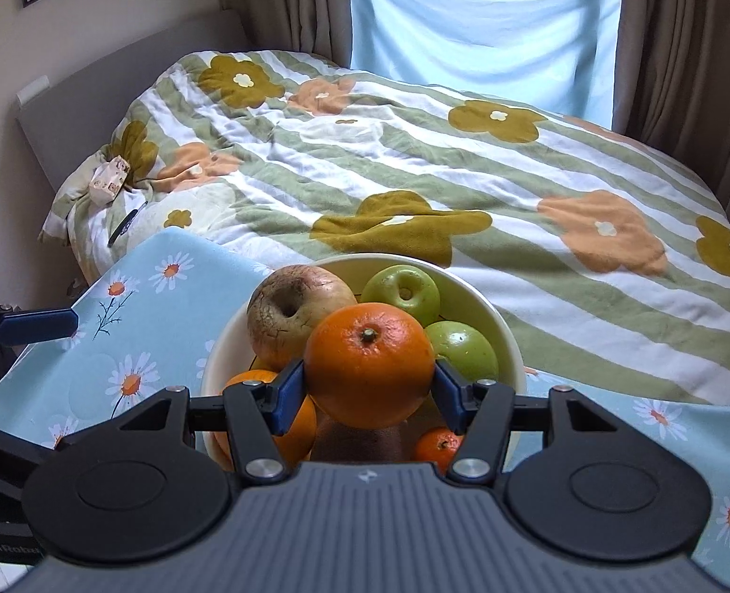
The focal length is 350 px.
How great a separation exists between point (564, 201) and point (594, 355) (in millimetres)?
353

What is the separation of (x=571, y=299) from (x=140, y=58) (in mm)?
1507

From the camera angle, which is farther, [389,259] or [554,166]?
[554,166]

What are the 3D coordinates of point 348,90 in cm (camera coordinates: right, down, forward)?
(-5.5, -66.9, 100.8)

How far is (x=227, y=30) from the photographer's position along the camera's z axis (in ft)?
3.76

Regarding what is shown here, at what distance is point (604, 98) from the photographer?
3.075 ft

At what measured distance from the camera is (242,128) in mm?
927

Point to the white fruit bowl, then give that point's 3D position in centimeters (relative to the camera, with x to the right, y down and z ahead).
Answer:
[502, 322], at (8.7, 1.7, 21.2)

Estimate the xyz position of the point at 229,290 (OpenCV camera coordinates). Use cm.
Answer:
(-12.2, -0.5, 30.1)

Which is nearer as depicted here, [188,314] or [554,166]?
[188,314]

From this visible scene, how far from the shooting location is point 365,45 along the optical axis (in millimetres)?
1267

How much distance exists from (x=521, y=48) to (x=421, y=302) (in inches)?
51.98

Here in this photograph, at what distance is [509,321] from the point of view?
46.1 centimetres

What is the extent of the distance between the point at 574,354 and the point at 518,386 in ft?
0.99

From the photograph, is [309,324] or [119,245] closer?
[309,324]

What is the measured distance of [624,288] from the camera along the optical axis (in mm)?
464

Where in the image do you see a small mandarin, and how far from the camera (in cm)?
(438,445), 17.0 cm

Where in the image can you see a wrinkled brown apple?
[296, 313]

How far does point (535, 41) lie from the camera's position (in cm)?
92.8

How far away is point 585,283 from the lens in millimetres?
481
